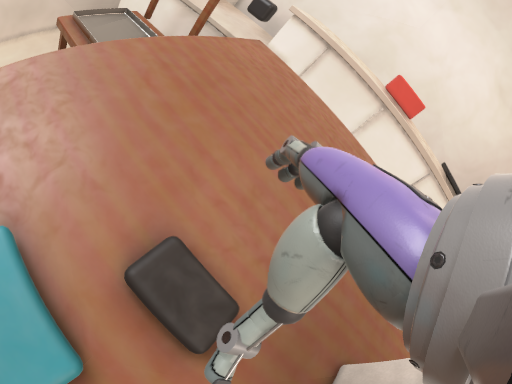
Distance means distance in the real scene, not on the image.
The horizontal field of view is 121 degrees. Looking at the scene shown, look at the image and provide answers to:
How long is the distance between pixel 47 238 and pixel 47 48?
5.889ft

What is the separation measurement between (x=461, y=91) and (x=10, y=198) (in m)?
2.401

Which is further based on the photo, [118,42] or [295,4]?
[295,4]

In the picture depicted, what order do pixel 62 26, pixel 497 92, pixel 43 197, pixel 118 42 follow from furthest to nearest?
pixel 497 92, pixel 62 26, pixel 118 42, pixel 43 197

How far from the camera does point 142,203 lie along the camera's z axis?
0.276m

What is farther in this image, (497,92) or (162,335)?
(497,92)

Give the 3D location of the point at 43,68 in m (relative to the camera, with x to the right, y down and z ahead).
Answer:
(-0.353, -0.205, 0.254)

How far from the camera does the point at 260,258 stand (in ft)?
1.121

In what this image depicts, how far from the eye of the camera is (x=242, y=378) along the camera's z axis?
0.755 ft

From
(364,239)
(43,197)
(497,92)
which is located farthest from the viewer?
(497,92)

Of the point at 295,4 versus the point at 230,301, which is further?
the point at 295,4

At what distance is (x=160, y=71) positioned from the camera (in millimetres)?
417

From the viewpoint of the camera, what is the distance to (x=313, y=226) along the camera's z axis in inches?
3.23

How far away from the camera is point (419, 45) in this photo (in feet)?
4.445

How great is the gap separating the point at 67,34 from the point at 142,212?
0.935 meters

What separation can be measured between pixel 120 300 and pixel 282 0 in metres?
2.370

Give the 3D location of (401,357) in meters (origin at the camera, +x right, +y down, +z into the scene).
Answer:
(0.353, 0.402, 0.416)

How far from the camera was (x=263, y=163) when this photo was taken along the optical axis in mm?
457

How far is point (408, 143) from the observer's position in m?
1.023

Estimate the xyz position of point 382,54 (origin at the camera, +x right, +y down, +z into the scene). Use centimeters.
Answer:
(102.3, -111.2, 155.3)

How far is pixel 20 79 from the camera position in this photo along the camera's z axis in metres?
0.219

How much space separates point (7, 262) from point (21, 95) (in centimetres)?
25.5

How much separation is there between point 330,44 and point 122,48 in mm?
936
